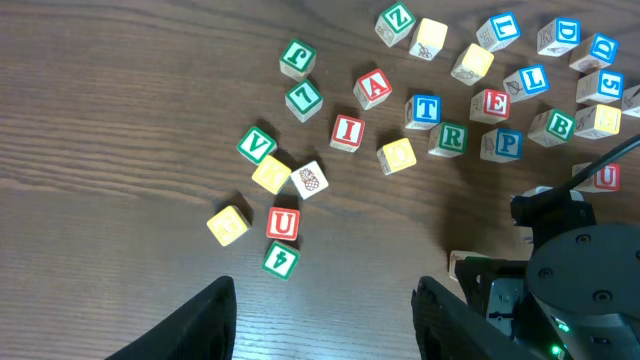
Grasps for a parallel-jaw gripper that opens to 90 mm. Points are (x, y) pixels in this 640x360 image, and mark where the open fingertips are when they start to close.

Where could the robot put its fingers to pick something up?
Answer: [[447, 57], [485, 79]]

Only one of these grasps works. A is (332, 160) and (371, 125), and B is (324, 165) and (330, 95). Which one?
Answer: A

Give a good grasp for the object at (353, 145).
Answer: [[322, 129], [367, 143]]

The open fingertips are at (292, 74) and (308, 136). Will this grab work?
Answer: No

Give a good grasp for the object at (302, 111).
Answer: [[286, 119], [321, 90]]

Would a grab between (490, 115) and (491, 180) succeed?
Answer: No

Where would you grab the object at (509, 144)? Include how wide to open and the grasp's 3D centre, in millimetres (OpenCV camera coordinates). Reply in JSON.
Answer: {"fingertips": [[475, 132], [513, 165]], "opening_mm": 58, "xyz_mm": [201, -37, 378]}

